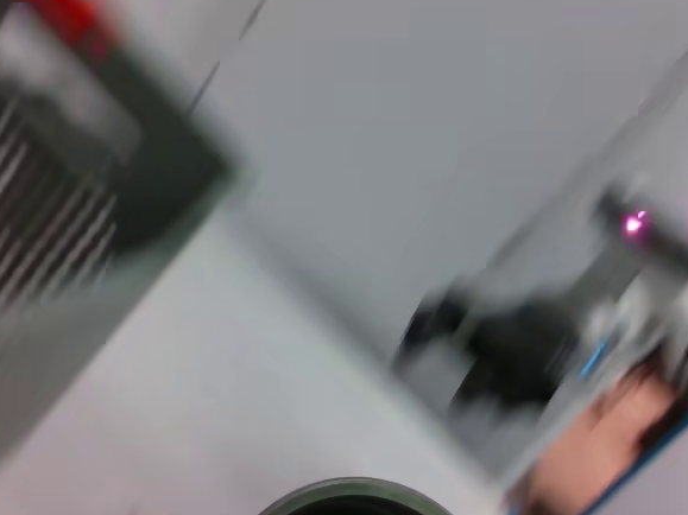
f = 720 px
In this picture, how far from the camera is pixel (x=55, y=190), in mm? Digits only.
418
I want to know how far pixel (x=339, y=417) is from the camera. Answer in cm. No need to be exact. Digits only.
69
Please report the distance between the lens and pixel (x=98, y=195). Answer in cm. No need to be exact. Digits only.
41
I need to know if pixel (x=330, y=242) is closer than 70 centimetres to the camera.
No.
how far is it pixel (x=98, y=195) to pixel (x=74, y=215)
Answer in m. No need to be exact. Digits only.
0.02
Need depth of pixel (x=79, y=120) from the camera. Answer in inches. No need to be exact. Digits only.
16
